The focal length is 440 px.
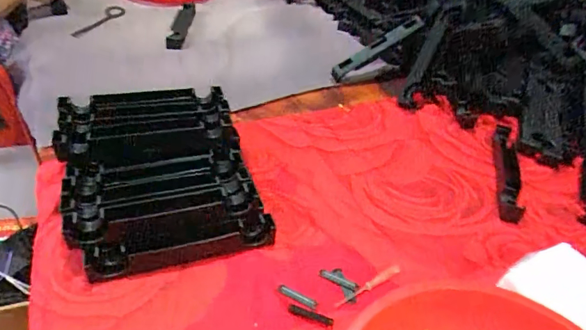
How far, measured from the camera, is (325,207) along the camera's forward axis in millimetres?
566

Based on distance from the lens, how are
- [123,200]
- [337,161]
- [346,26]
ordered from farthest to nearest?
[346,26]
[337,161]
[123,200]

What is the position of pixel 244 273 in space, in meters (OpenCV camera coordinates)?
(-0.051, 0.114, 0.461)

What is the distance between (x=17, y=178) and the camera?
4.759 ft

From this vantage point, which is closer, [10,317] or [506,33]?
[10,317]

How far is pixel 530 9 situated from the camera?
0.877 meters

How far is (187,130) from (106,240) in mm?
154

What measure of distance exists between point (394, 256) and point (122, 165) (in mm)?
326

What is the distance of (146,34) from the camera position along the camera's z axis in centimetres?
96.6

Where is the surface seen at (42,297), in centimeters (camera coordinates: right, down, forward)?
(-24.9, 13.2, 43.8)

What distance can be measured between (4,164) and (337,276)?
1.398m

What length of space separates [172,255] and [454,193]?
14.81 inches

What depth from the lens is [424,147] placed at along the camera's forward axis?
0.676 metres

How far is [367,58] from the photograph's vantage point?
81.7 centimetres

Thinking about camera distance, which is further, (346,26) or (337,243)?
(346,26)

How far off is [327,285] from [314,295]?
0.019 metres

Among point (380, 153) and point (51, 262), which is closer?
point (51, 262)

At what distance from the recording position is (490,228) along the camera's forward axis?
0.553 m

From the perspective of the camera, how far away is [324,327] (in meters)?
0.424

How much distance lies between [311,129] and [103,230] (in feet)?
1.141

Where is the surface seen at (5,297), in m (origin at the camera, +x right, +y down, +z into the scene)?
(-0.559, 0.257, 0.854)

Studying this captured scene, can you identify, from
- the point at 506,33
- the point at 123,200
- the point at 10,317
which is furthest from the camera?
the point at 506,33

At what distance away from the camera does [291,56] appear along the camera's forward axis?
3.548 feet
